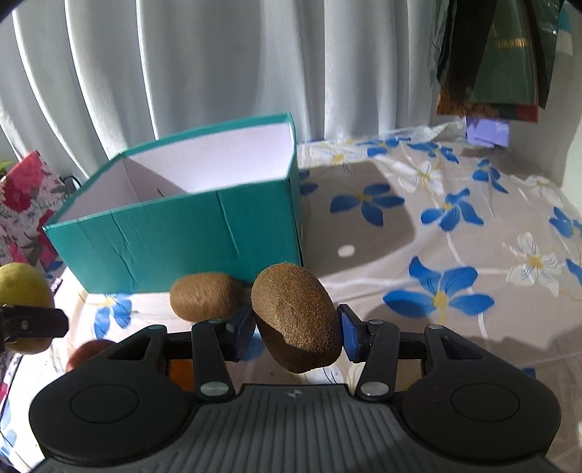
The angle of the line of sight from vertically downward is 51 degrees.
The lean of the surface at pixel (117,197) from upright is 0 degrees.
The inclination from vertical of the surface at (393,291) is 90 degrees.
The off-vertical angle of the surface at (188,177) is 1 degree.
